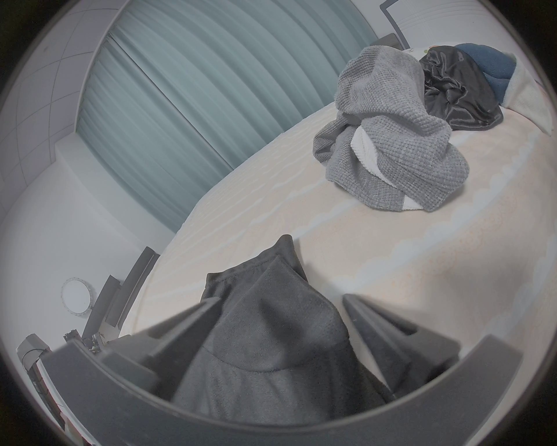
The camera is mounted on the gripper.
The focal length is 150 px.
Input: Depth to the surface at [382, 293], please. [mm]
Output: 80
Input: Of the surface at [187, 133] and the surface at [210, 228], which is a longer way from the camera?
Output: surface at [187, 133]
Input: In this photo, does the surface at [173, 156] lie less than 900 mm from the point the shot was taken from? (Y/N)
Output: N.
